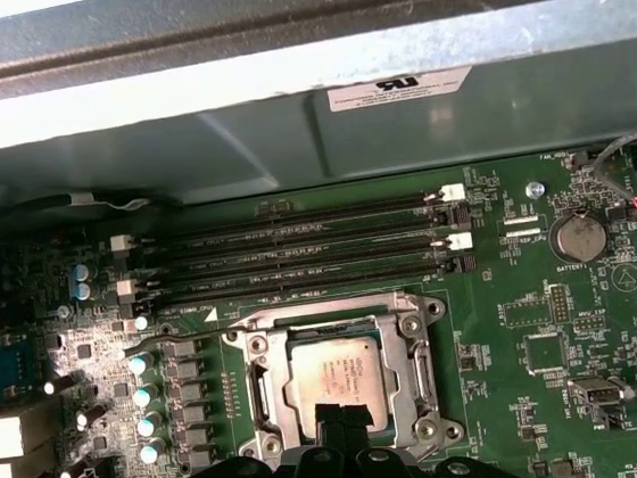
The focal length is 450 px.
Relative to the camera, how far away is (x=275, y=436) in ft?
0.668

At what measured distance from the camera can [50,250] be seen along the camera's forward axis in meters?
0.219

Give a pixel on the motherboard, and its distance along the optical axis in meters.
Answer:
[513,296], 0.203 meters

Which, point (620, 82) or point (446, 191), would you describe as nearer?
point (620, 82)

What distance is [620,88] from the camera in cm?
12.8

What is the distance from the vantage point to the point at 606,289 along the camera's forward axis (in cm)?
20.0

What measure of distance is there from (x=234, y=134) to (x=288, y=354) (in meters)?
0.118

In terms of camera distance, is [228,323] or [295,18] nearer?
[295,18]

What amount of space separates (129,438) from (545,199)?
22.5cm

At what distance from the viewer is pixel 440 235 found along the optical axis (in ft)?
0.656

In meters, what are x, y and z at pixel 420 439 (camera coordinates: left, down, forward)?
(-0.045, 0.088, 0.199)

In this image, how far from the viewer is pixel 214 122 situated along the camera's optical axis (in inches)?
4.13

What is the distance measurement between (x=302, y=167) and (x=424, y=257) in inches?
2.89

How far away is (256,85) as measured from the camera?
63mm

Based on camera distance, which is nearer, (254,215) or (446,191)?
(446,191)

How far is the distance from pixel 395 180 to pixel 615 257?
103 mm

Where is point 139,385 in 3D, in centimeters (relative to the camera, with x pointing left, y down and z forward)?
(8.6, 7.0, 21.4)

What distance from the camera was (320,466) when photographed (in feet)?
0.329
